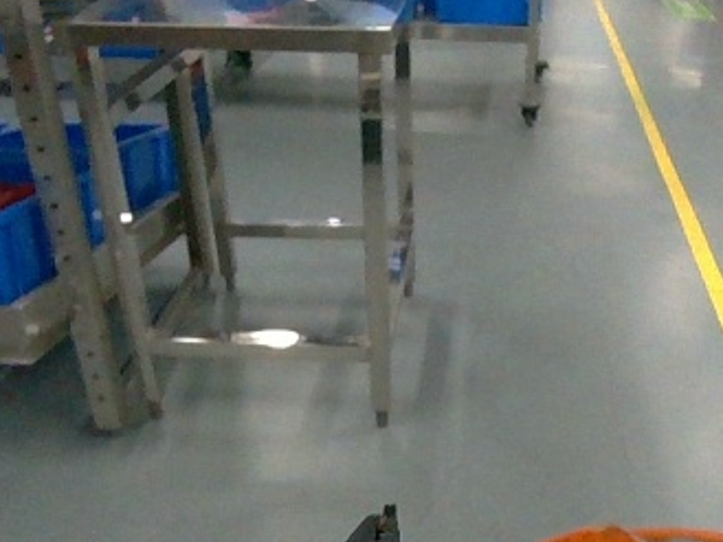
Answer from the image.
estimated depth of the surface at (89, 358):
6 ft.
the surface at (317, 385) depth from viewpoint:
6 ft.
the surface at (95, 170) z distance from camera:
5 ft.
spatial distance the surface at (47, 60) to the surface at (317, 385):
3 ft.
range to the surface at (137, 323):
6 ft.
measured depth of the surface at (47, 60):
5 ft.
